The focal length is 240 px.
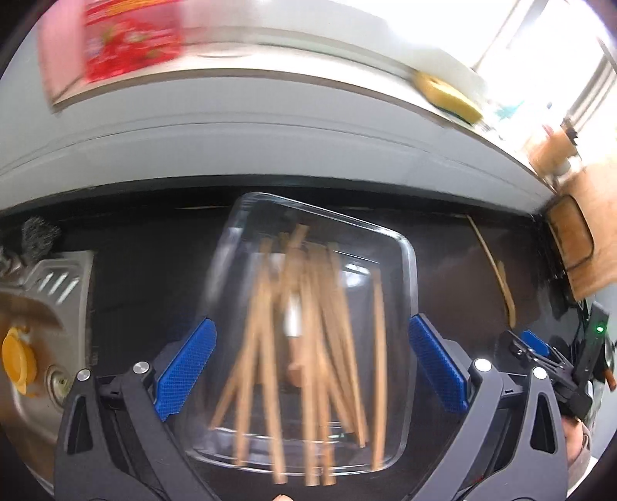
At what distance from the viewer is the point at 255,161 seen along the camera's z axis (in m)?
0.252

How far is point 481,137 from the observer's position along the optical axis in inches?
9.53

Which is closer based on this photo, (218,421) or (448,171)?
(218,421)

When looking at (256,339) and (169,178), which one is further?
(169,178)

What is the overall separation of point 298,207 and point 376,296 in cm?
13.8

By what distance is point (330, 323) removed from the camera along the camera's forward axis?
0.797ft

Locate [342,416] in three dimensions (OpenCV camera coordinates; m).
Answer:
(0.035, 0.171, 0.196)

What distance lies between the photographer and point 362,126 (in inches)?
8.97

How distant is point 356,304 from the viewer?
26.5 centimetres

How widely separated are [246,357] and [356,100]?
0.264 m

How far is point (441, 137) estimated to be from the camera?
246 millimetres

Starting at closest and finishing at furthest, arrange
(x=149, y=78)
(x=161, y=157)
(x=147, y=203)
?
1. (x=149, y=78)
2. (x=161, y=157)
3. (x=147, y=203)

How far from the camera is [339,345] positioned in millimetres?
234

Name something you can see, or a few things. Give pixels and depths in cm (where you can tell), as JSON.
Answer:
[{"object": "clear glass dish", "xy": [408, 254]}, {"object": "steel sink", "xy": [46, 293]}, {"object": "yellow sponge", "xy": [447, 96], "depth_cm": 20.4}, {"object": "yellow stopper", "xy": [17, 358]}, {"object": "white ledge", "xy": [270, 135], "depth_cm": 22.2}]

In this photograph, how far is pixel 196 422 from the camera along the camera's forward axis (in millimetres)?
154

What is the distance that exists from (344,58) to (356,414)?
0.396 meters

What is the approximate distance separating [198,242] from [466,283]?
1.326ft

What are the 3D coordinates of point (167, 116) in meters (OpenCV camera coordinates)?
(-0.132, -0.125, 0.169)
